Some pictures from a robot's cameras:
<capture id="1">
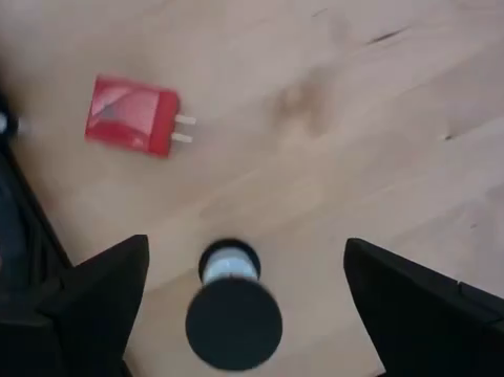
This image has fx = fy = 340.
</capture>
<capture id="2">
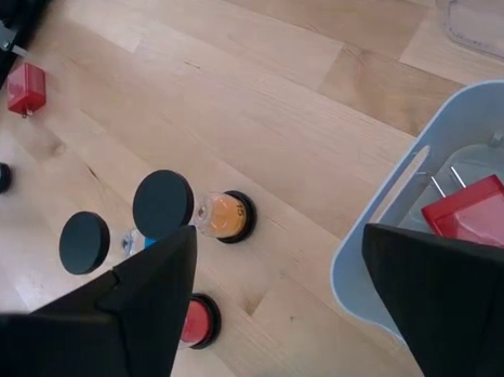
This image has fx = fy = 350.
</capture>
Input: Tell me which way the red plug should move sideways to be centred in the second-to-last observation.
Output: Right
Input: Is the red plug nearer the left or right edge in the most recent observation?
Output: Right
